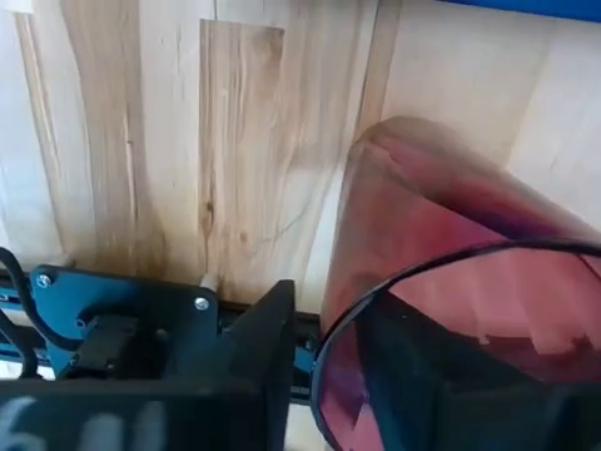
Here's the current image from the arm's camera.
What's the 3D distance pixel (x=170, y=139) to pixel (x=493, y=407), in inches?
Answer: Approximately 9.0 in.
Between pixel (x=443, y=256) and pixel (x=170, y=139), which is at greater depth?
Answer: Pixel (x=170, y=139).
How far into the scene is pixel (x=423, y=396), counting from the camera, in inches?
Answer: Approximately 2.5 in.
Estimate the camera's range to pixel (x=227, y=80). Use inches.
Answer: Approximately 8.7 in.
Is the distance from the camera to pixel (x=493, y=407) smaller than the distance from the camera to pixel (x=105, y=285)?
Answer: Yes.
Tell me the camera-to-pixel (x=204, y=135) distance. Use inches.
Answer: Approximately 9.3 in.
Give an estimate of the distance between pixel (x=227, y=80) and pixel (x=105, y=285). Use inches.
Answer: Approximately 6.1 in.
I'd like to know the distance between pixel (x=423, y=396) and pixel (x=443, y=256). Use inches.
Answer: Approximately 1.6 in.
